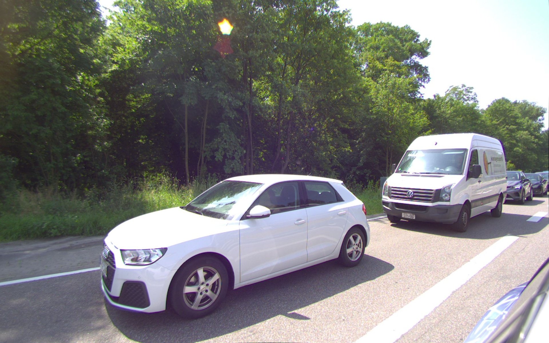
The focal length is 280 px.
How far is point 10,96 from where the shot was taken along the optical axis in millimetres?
8441

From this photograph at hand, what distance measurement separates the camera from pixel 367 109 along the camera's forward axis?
34.4m

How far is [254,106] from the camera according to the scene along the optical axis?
11633 millimetres

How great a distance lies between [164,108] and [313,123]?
1033cm

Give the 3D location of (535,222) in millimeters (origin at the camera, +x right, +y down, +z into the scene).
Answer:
(7539, 1490, 8079)

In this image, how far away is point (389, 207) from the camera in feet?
25.2

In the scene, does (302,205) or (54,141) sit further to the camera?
(54,141)

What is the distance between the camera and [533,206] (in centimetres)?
1177

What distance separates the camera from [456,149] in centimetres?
776

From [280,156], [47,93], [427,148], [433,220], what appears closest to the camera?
[433,220]

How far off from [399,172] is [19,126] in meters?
11.5

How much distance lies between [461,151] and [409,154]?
1.27m

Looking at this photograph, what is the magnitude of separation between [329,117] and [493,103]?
170 ft

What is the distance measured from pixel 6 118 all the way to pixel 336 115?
1685 cm

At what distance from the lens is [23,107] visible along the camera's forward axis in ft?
30.6

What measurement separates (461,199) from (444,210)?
49 centimetres

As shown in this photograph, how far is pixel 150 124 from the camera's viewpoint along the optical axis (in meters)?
15.5

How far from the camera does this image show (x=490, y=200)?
8.14 m

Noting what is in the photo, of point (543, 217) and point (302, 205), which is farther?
point (543, 217)

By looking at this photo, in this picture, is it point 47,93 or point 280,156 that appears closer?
point 47,93

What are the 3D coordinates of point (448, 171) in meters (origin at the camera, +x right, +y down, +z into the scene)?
(4.60, 0.08, 7.35)

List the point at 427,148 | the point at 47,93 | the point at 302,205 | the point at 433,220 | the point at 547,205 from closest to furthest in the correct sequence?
the point at 302,205 → the point at 433,220 → the point at 427,148 → the point at 47,93 → the point at 547,205

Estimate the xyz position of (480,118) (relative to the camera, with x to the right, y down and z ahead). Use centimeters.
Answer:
(3514, -804, 4763)
